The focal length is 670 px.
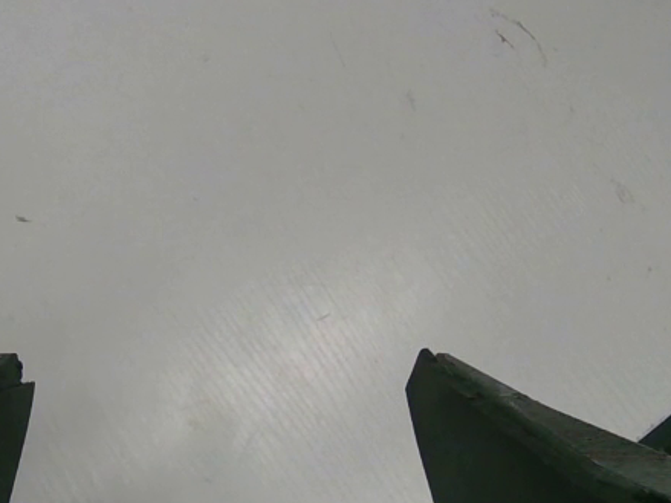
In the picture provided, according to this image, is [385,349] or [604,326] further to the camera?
[604,326]

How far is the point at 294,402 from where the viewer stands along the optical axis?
1.087 feet

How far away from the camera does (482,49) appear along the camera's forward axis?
0.424 meters

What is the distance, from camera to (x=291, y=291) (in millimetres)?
347

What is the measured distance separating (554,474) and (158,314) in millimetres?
261

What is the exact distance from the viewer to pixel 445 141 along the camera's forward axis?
39.9 centimetres

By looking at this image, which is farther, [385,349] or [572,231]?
[572,231]

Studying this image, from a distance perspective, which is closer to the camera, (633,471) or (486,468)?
(633,471)

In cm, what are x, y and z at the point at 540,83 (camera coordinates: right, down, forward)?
(12.1, -10.1, 42.9)

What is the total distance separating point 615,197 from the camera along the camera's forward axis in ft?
1.379

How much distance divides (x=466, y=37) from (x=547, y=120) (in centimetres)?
6.9

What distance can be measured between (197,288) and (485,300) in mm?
157

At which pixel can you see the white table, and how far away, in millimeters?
(219, 129), 361 millimeters

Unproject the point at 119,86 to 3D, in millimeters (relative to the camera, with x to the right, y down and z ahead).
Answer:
(-117, -90, 352)

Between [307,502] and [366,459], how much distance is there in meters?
0.036

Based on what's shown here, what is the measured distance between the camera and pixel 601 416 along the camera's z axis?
0.378m

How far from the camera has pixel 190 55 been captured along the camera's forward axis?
369mm

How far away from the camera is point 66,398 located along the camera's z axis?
11.82 inches
